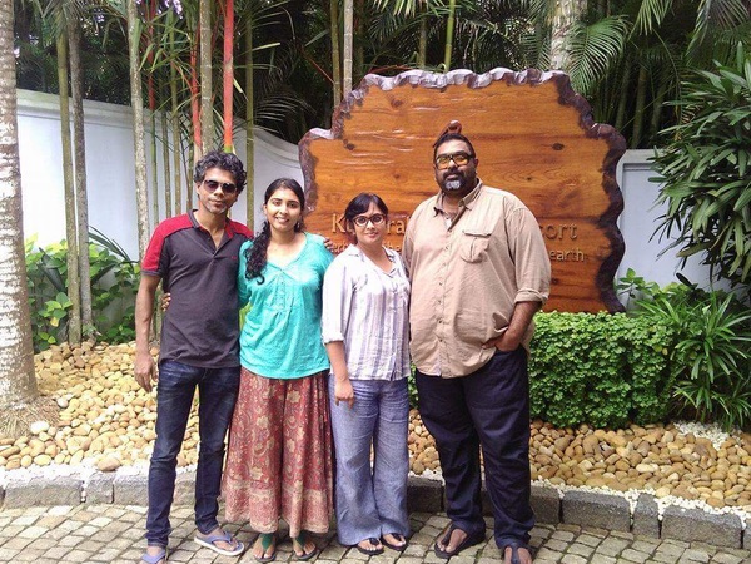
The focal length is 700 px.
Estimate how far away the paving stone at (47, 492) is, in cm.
348.8
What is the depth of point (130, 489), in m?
3.500
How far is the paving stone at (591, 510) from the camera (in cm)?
325.6
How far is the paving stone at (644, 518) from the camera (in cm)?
318.8
